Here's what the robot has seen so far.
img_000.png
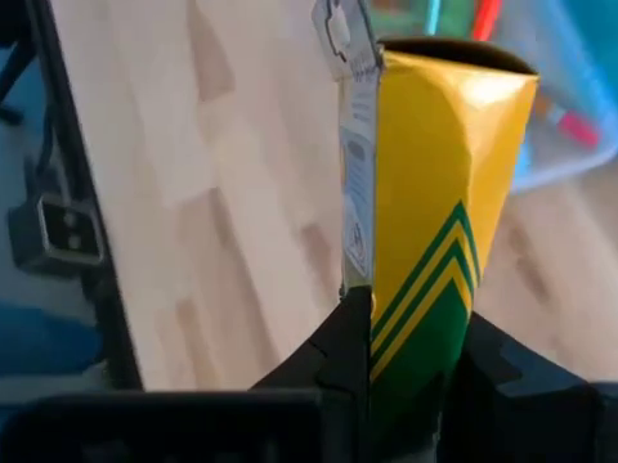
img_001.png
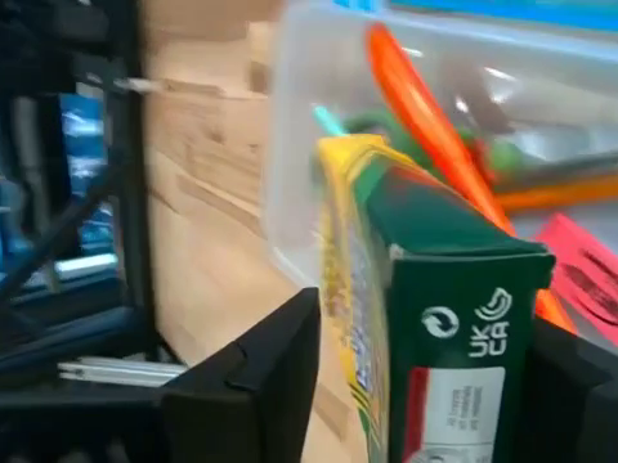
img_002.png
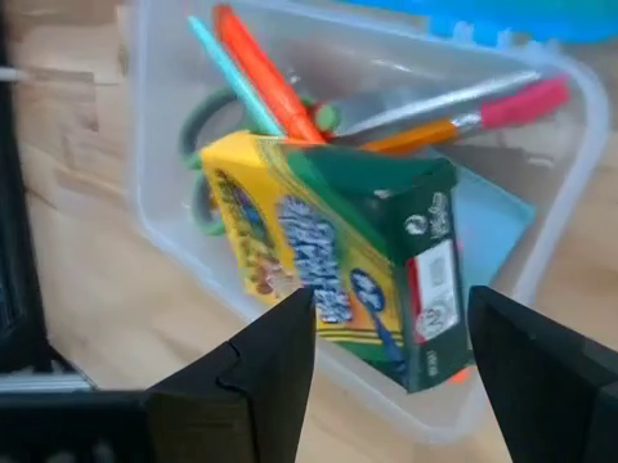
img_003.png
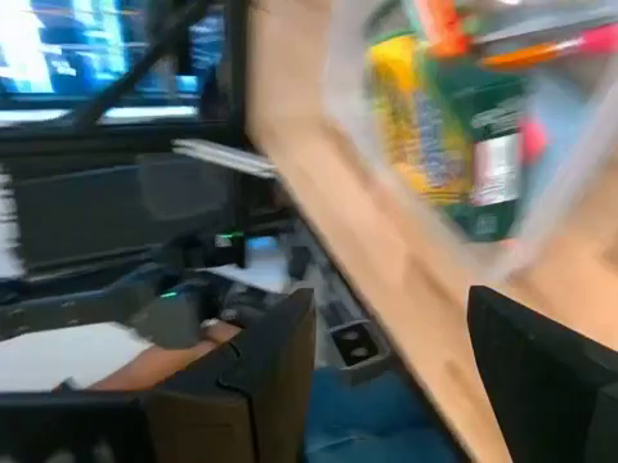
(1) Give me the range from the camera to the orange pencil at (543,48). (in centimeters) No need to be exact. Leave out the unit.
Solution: 18
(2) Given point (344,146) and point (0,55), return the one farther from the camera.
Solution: point (0,55)
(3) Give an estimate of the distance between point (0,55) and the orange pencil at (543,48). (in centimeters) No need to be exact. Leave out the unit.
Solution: 385
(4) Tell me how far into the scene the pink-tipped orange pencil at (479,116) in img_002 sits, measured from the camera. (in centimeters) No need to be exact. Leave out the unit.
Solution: 14
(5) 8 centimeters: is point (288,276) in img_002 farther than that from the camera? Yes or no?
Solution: yes
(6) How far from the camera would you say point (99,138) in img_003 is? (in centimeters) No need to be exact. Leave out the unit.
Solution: 60
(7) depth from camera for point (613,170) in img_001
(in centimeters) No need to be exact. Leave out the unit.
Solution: 12
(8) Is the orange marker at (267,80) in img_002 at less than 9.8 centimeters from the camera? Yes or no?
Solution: no
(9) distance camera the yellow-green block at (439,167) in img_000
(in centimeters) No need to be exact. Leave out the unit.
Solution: 6
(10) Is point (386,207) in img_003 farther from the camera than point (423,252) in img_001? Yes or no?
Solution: yes
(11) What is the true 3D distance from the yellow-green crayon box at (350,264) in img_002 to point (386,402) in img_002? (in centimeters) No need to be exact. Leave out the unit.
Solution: 11
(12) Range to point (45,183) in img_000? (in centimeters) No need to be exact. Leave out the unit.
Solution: 33
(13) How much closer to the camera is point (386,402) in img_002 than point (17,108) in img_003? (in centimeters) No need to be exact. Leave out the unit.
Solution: 306
